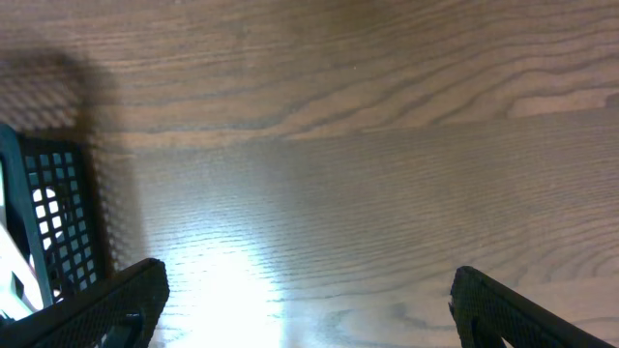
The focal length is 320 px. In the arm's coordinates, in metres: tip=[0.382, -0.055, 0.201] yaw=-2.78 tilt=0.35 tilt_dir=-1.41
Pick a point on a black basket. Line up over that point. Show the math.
Black basket: pixel (50, 218)
Spot straight below the gripper: (291, 190)
Gap right in the picture ≈ -0.185 m
Gap up in the picture ≈ -0.014 m
Picture right, in the arm's axes = (cos(yaw), sin(yaw)) = (cos(-2.78), sin(-2.78)) = (-0.935, -0.354)
Picture up, in the arm's axes = (-sin(yaw), cos(yaw)) = (0.354, -0.935)
Move = gap right · picture right + gap up · picture up = -0.185 · (-0.935, -0.354) + (-0.014) · (0.354, -0.935) = (0.168, 0.079) m
Target = tip + move = (0.382, -0.055) + (0.168, 0.079) = (0.550, 0.024) m
Length of the move = √(0.168² + 0.079²) = 0.186 m
Already lined up (within 0.02 m)? 0.186 ≥ 0.02, so no
